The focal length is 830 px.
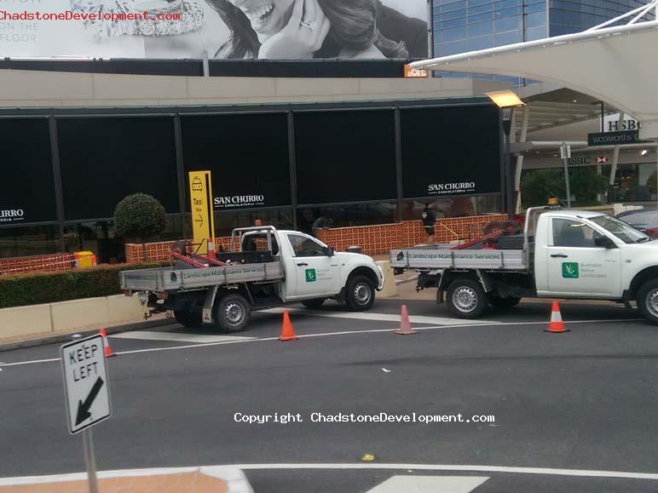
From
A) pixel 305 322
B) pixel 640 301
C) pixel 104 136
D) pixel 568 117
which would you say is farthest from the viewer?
pixel 568 117

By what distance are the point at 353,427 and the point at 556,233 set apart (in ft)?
23.6

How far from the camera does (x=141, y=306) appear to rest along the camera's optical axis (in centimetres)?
1739

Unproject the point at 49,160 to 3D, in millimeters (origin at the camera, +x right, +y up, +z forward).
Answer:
(-7746, 2390, 23104)

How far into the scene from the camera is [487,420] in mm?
8512

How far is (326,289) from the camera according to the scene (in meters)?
16.7

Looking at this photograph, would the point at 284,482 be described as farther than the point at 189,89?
No

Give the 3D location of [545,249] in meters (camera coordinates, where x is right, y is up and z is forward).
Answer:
(3.77, -0.06, 14.28)

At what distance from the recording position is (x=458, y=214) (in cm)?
2973

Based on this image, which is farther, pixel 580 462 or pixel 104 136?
pixel 104 136

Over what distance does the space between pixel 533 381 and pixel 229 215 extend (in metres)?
18.9

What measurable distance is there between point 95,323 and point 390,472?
10999mm

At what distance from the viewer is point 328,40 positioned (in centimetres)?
3789

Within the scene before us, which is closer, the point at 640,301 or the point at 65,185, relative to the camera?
the point at 640,301

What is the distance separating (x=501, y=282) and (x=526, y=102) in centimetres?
2162

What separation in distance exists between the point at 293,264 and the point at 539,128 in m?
32.0

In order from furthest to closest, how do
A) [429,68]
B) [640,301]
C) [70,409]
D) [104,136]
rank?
[104,136], [429,68], [640,301], [70,409]

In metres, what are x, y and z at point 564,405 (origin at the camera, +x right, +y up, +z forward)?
(2.55, -1.72, 8.87)

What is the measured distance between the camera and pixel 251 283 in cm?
1582

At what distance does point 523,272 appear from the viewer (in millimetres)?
14605

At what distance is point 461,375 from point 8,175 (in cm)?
1632

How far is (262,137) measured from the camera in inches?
1015

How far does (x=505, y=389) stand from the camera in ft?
31.8
